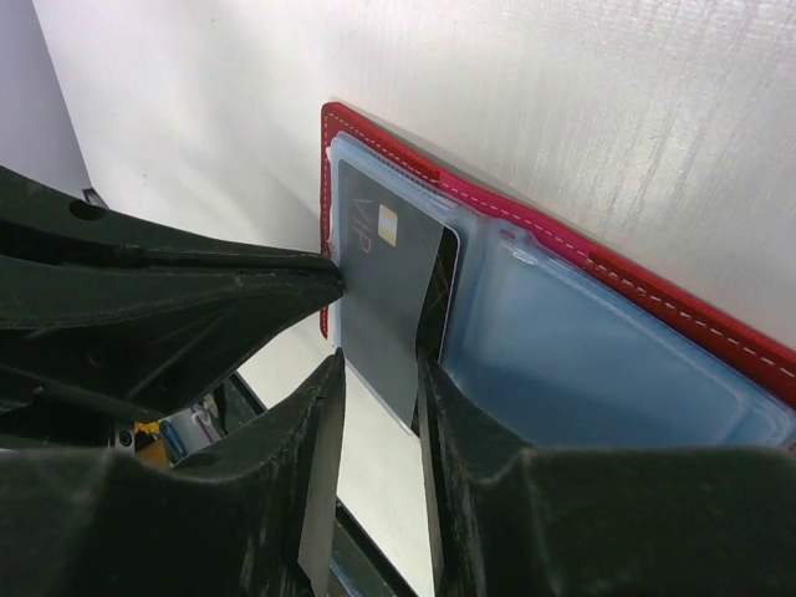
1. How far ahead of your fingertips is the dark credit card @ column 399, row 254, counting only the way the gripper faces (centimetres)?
About 2.5 cm, forward only.
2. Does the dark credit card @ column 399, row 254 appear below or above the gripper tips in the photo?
In the photo, the dark credit card @ column 399, row 254 is above the gripper tips.
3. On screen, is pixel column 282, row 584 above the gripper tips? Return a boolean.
False.
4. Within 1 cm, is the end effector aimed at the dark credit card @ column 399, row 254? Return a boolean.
False
